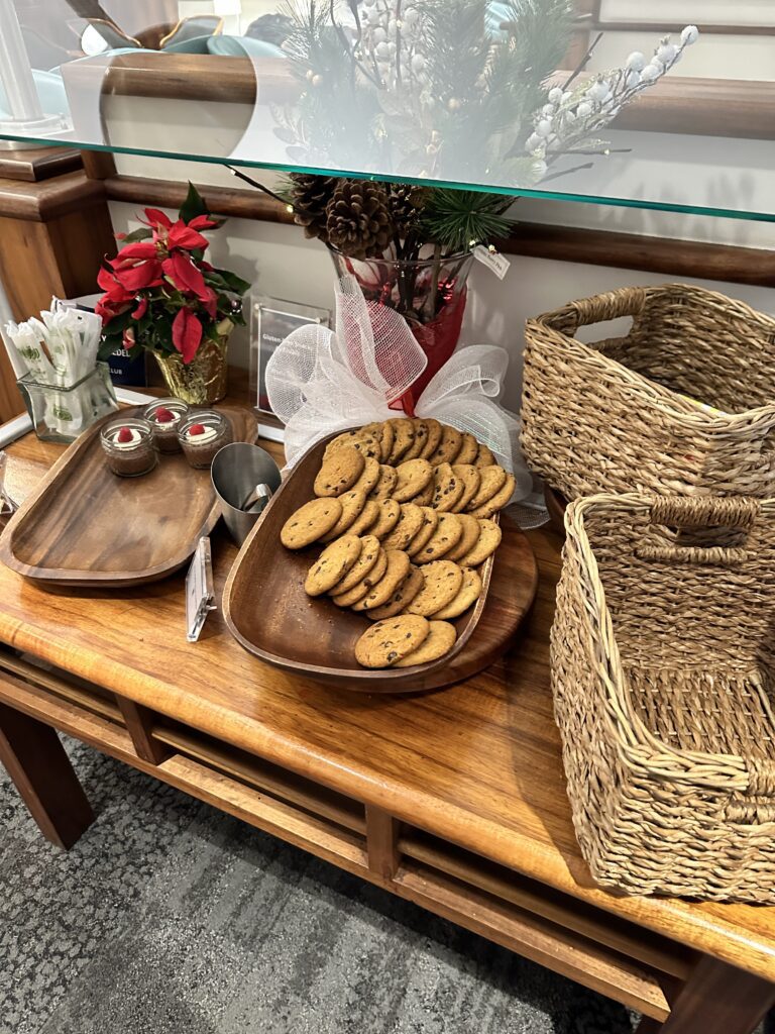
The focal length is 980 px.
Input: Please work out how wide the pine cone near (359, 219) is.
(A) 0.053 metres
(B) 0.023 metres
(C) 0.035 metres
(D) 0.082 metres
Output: D
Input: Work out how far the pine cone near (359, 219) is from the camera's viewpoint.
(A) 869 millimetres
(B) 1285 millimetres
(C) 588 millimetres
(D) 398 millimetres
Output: B
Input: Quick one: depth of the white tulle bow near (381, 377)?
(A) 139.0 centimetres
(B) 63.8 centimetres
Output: A
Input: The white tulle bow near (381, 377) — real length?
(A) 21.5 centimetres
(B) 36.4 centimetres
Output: B
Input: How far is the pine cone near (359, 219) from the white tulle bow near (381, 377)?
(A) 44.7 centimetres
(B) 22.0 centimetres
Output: B
